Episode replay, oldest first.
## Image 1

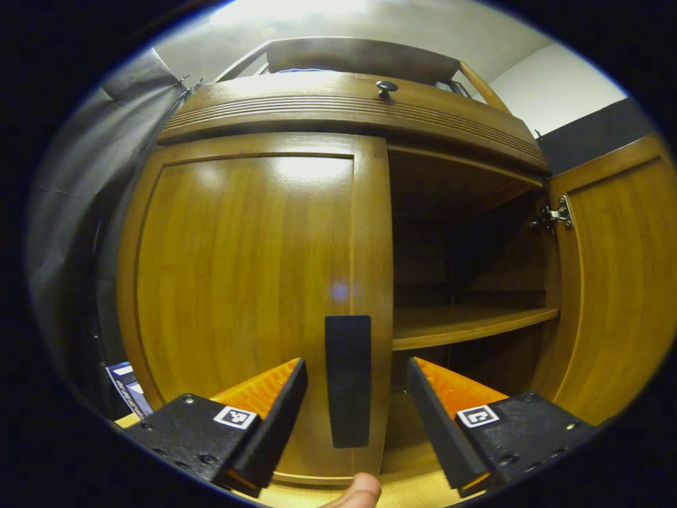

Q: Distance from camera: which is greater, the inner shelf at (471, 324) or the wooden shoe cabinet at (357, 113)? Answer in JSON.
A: {"estimate": "inner shelf"}
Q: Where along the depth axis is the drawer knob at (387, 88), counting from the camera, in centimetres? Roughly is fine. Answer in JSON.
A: {"estimate_cm": 19}
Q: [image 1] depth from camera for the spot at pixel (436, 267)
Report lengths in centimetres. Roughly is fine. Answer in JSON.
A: {"estimate_cm": 52}
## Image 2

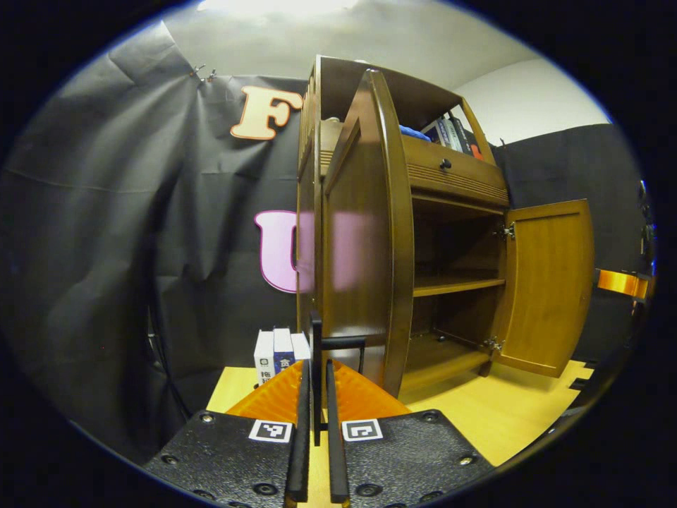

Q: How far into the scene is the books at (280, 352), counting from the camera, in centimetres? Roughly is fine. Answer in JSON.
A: {"estimate_cm": 35}
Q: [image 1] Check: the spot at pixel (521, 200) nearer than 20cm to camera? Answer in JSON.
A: {"estimate": false}
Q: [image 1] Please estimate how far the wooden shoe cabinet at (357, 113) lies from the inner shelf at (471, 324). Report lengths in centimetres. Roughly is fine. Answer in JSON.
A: {"estimate_cm": 30}
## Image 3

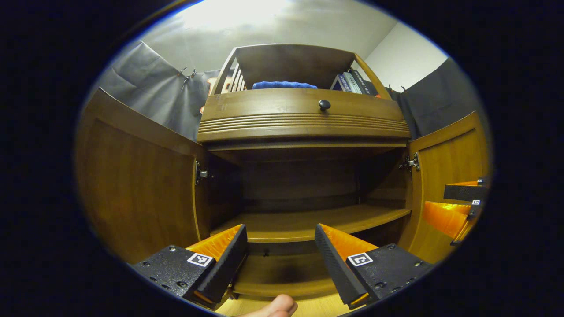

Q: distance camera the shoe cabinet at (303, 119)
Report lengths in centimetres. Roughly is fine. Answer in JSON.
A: {"estimate_cm": 27}
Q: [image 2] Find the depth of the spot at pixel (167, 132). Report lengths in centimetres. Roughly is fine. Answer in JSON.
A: {"estimate_cm": 41}
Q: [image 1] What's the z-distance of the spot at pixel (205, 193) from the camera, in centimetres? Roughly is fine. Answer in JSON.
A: {"estimate_cm": 17}
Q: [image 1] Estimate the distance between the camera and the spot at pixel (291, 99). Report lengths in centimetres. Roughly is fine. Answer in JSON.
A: {"estimate_cm": 19}
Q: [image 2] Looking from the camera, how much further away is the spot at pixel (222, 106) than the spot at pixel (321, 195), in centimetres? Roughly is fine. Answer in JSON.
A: {"estimate_cm": 21}
